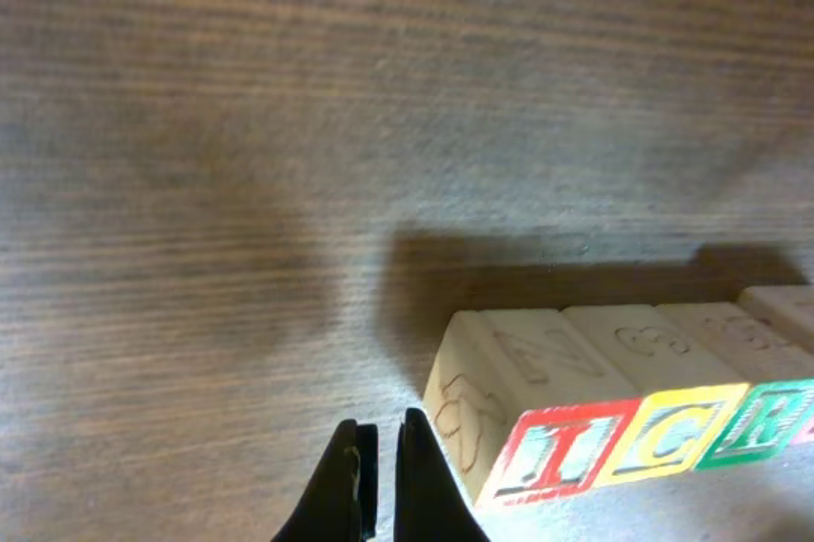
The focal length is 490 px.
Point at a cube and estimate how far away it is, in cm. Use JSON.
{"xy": [691, 386], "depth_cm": 10.0}
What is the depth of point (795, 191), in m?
0.12
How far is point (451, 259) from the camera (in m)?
0.10
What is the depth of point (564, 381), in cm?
9.6
